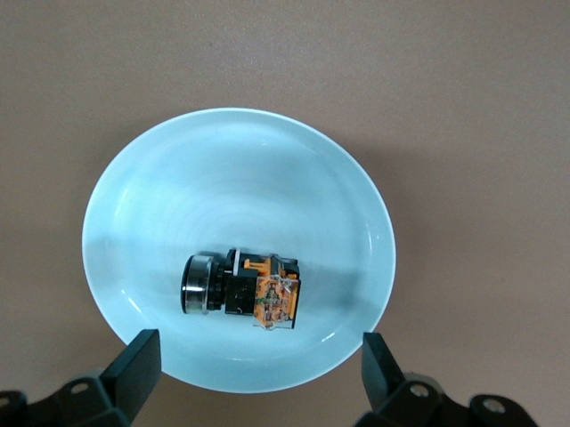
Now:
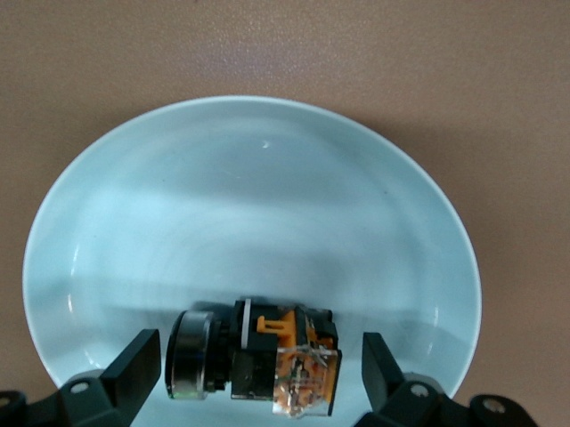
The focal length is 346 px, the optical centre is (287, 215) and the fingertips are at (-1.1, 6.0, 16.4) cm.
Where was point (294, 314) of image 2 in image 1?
[270, 260]
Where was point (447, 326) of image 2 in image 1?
[375, 270]
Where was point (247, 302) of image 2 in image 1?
[237, 250]
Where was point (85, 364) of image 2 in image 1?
[121, 296]
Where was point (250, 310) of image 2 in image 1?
[240, 254]
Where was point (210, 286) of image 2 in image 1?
[211, 240]
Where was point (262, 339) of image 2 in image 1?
[247, 271]
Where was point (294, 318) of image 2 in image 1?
[270, 262]
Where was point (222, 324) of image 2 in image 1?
[219, 264]
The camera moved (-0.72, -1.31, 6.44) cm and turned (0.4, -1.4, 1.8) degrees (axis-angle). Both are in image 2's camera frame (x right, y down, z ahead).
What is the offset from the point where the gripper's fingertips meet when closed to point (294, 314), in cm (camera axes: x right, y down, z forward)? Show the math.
Match in image 1: (270, 260)
Lens distortion: small
Without the rotation = (270, 260) rotated by (-0.4, 1.4, -1.8) degrees = (280, 263)
Disparity in y = 263 - 314 = -51 px
Pixels from centre = 263 - 215 = 48 px
Depth = (focal length × move down - pixels from centre × move ahead) / disparity = (346 × (-1.31) - 48 × 6.44) / (-51) = (-453.26 - 309.12) / (-51) = -762.38 / (-51) = 14.9 cm
Right of the camera = (x - centre x) × depth / focal length = (294 - 287) × 14.9 / 346 = 0.3 cm
Down from the camera = (y - centre y) × depth / focal length = (314 - 215) × 14.9 / 346 = 4.3 cm
From the fingertips = (right, down, depth) - fingertips = (0.3, 4.3, 14.9) - (-1.1, 6.0, 16.4) = (1.4, -1.7, -1.5) cm
Would the fingertips close on that exact spot? no
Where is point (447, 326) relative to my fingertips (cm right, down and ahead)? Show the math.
Match in image 1: (375, 270)
Lens distortion: small
Without the rotation = (375, 270) rotated by (-0.4, 1.4, -1.8) degrees = (386, 270)
Disparity in x = 386 - 447 = -61 px
Pixels from centre = 386 - 287 = 99 px
Depth = (focal length × move right - pixels from centre × move ahead) / disparity = (346 × (-0.72) - 99 × 6.44) / (-61) = (-249.12 - 637.56) / (-61) = -886.68 / (-61) = 14.5 cm
Right of the camera = (x - centre x) × depth / focal length = (447 - 287) × 14.5 / 346 = 6.7 cm
Down from the camera = (y - centre y) × depth / focal length = (326 - 215) × 14.5 / 346 = 4.7 cm
From the fingertips = (right, down, depth) - fingertips = (6.7, 4.7, 14.5) - (-1.1, 6.0, 16.4) = (7.8, -1.3, -1.9) cm
Would the fingertips close on that exact spot? no
